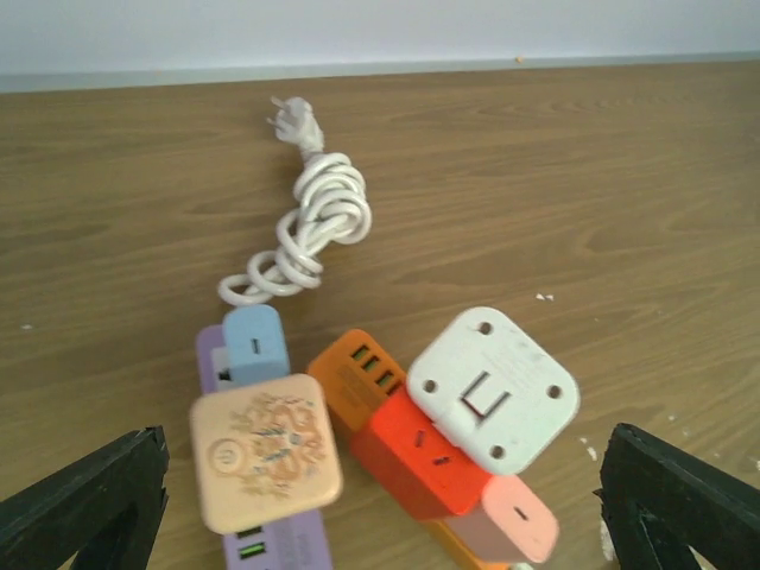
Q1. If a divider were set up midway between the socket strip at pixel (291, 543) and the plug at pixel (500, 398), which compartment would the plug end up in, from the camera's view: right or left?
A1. right

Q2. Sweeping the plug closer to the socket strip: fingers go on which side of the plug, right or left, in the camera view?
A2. right

